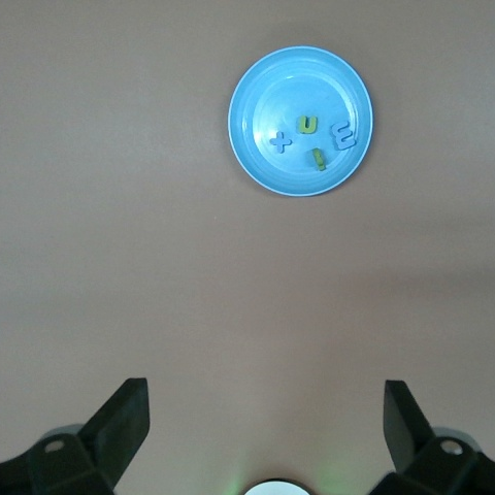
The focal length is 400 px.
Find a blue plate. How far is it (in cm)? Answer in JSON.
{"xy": [300, 113], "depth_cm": 56.4}
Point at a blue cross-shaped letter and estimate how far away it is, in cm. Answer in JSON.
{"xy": [279, 141], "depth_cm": 57.0}
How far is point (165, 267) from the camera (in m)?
0.63
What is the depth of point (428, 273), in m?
0.60
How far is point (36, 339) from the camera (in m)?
0.66
